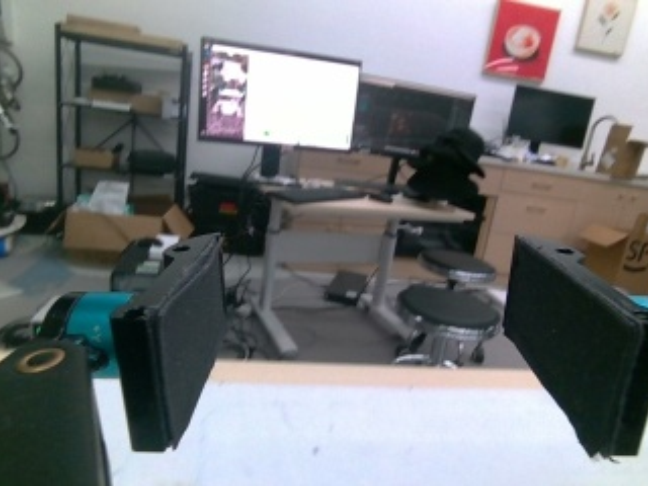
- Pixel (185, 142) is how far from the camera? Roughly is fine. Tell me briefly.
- About 9ft.
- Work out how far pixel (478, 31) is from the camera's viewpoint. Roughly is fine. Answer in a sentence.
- I'd say 10ft.
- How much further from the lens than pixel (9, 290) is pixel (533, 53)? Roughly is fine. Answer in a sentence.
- It's 4ft deeper.
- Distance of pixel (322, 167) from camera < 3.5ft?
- nope
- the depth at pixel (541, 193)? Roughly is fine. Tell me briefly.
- About 9ft.
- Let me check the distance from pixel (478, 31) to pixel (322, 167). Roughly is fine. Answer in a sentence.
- The distance is about 5ft.
